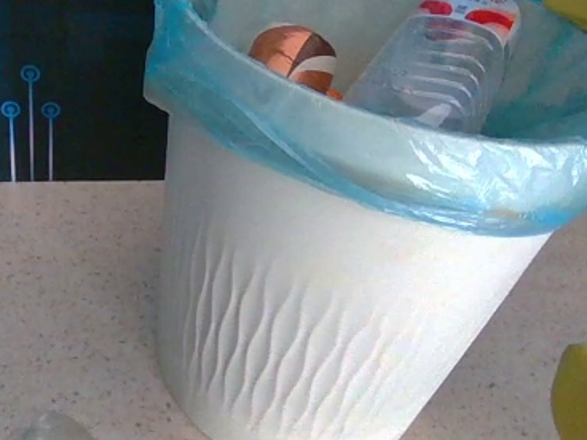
Operator: If this image were rotated 180 degrees, which side of the bottle seen at (x=434, y=75) would the gripper be on, left or right?
Robot: Right
Operator: If the gripper sweeps from the far right of the camera view to the far left, does it pass the bottle seen at (x=434, y=75) before or after passing its current position?
Robot: Before
